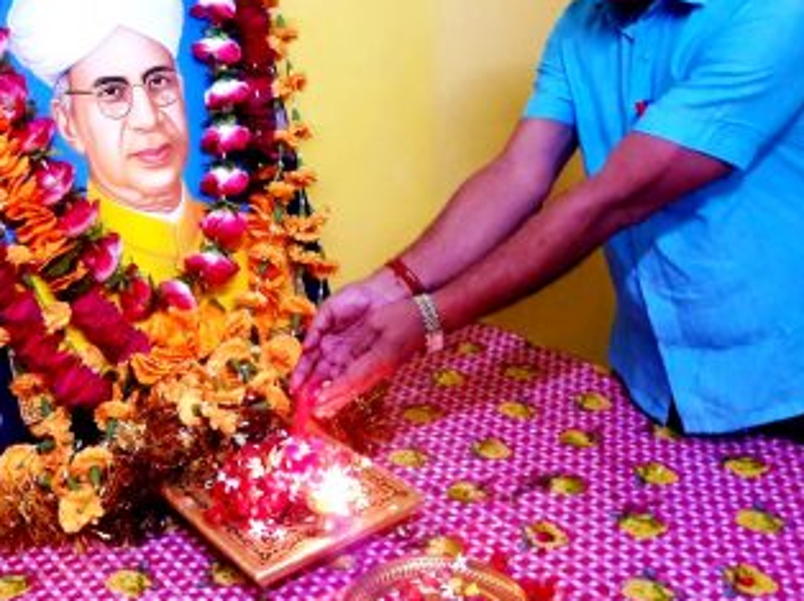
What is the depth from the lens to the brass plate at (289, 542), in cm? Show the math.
Edges: (205, 540), (410, 486)
Actual span across the line of sight ≈ 24.0 cm
Span in the image = √((410 − 205)² + (540 − 486)²) = 212 px
Focal length ≈ 1040 px
Distance = focal length × actual span / span in the image = 1040 × 24.0 / 212 = 117.7 cm
